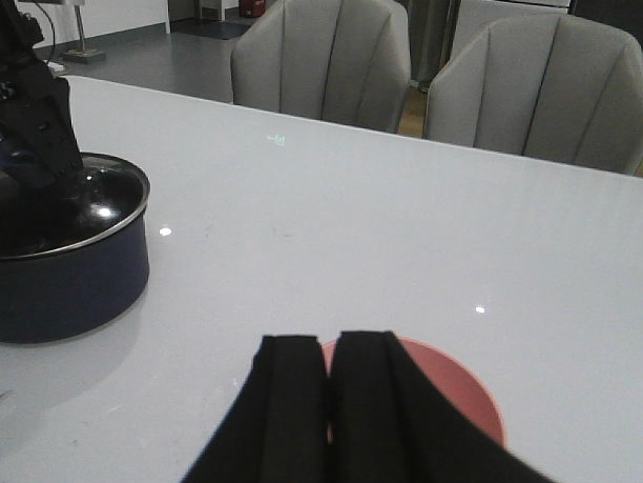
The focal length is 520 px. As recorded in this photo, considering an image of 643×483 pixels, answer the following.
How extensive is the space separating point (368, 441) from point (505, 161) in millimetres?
811

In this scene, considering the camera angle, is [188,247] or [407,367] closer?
[407,367]

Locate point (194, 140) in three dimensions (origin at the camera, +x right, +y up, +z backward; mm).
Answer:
(-201, 161, -820)

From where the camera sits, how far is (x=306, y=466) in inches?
2.77

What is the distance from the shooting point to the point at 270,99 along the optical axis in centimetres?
142.1

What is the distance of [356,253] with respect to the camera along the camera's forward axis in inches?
22.49

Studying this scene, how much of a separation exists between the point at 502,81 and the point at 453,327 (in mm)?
925

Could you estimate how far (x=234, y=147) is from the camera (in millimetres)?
804

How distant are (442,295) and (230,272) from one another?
0.702 ft

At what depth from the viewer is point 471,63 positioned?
3.943ft

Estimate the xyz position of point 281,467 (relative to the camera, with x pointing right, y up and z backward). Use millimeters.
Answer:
(-5, -30, -70)

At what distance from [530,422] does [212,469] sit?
379 mm

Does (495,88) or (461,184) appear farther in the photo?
(495,88)

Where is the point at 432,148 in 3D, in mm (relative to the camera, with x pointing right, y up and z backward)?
(182, 152, -851)

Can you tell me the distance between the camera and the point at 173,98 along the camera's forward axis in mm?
994

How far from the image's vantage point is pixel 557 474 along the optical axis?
356 millimetres

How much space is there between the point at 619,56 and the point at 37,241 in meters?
1.19

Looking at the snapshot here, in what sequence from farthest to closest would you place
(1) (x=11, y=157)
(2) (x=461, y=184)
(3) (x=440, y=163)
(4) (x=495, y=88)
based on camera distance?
(4) (x=495, y=88)
(3) (x=440, y=163)
(2) (x=461, y=184)
(1) (x=11, y=157)

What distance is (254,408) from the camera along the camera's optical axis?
0.269 feet

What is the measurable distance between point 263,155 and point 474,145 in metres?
0.68

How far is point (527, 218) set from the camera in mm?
665

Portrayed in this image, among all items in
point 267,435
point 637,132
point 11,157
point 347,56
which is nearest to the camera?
point 267,435

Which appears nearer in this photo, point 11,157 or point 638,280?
point 11,157
